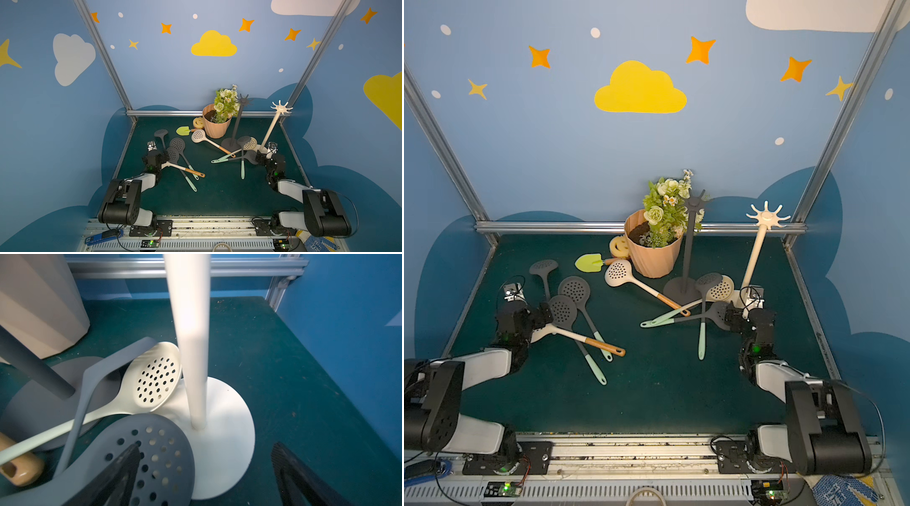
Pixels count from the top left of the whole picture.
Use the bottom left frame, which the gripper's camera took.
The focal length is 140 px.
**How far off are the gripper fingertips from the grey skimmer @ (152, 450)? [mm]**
60 millimetres

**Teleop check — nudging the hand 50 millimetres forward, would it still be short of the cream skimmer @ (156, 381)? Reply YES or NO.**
YES

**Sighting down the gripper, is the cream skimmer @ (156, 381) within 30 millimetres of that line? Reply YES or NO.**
NO

